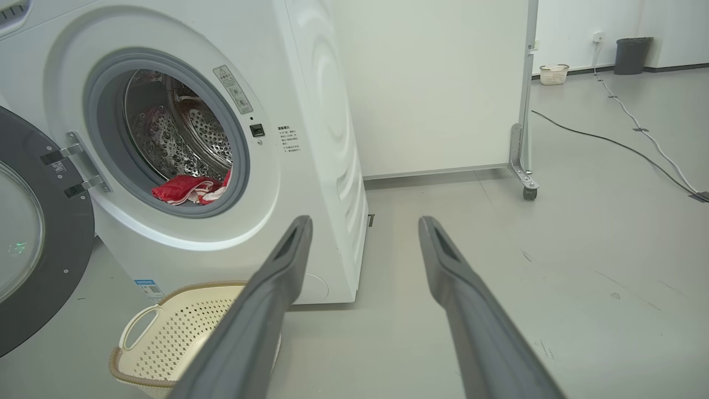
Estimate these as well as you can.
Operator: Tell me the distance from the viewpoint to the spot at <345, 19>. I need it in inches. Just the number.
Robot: 33.9
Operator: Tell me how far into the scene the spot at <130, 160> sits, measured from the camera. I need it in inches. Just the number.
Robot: 22.8
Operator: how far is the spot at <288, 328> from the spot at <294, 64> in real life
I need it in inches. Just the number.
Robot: 22.7
